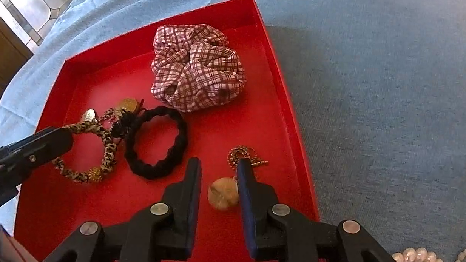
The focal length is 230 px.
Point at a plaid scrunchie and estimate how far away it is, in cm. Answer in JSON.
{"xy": [198, 66], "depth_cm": 16.1}
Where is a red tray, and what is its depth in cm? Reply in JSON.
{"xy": [289, 108], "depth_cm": 12.9}
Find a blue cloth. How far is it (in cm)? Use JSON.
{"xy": [409, 70], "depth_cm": 14.5}
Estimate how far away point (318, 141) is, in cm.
14.4
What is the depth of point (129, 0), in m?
0.351
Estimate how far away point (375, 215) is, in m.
0.103
